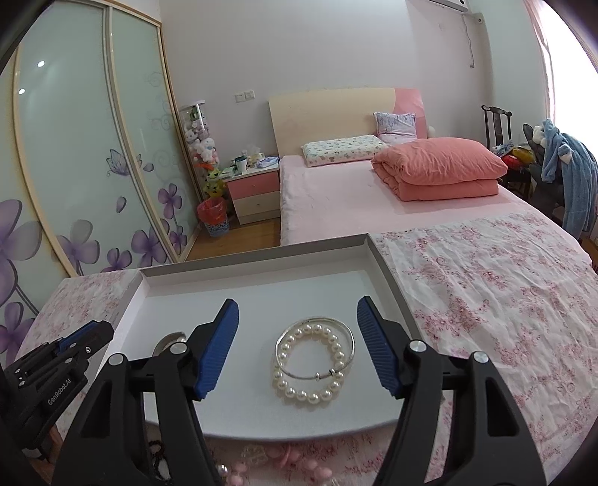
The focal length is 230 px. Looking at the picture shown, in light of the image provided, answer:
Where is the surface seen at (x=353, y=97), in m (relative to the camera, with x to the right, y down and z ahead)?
(0.483, -1.286, 1.710)

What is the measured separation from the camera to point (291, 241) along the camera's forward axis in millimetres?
906

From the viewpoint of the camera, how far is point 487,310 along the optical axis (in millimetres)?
172

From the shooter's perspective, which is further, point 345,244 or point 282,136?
point 282,136

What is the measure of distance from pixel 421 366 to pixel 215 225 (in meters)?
1.961

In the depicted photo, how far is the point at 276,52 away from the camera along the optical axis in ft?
4.936

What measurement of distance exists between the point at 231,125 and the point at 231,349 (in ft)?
6.872

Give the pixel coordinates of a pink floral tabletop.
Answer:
(485, 285)

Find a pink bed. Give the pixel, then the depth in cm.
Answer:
(336, 206), 107.7 cm

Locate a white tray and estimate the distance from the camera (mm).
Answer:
[261,268], 279 mm

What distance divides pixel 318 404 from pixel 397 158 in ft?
3.622

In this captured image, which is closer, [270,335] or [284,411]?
[284,411]

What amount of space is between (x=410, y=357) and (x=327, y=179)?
4.532ft

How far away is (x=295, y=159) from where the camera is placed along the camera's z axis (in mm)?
1836

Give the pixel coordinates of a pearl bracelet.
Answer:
(312, 369)

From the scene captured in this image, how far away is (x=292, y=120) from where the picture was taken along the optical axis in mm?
1806

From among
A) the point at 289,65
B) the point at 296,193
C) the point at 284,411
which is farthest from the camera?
the point at 289,65

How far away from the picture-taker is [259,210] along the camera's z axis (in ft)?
6.359

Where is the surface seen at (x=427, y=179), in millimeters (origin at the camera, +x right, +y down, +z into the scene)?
(582, -285, 901)

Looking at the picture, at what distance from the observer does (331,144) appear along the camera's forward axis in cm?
172.4

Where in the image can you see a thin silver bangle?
(318, 350)

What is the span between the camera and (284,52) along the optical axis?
1.510 metres
